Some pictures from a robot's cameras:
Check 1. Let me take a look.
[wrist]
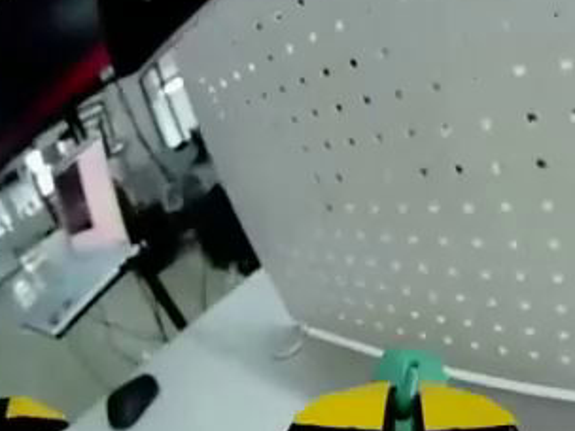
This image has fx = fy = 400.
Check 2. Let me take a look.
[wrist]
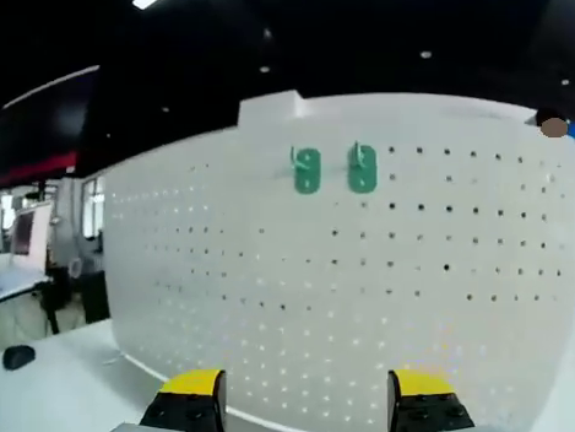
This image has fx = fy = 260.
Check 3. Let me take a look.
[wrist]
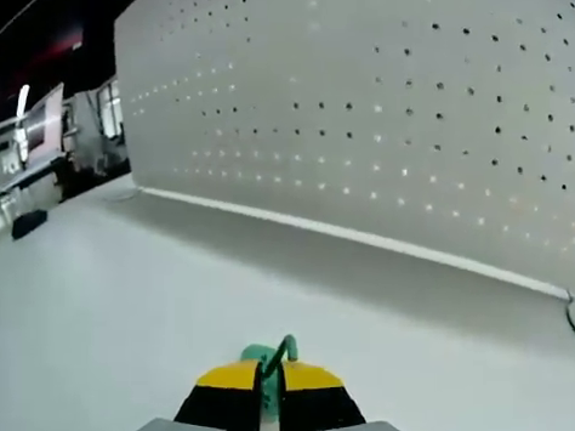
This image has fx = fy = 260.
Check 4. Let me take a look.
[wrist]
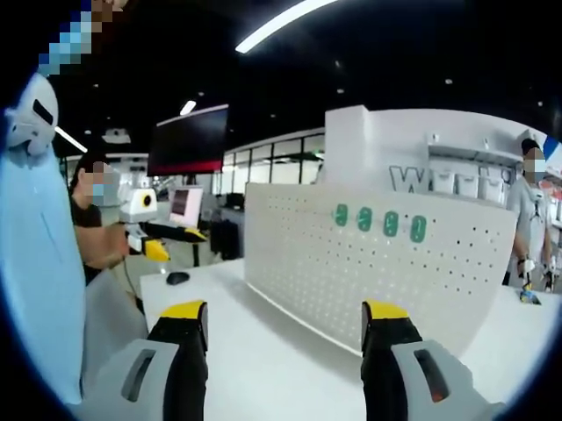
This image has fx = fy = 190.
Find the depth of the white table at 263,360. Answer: 31.6 centimeters from the camera.
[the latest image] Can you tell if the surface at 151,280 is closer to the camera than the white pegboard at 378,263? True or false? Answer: false
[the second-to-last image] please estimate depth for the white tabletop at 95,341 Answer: Roughly 12.9 centimeters.
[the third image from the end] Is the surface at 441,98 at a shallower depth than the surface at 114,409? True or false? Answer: false
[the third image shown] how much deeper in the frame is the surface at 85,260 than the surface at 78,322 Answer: By about 8.5 centimeters.
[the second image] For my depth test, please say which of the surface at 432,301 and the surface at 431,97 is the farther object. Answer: The surface at 431,97 is farther.
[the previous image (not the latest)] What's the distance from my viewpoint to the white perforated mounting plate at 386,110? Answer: I'd estimate 18.8 centimeters.
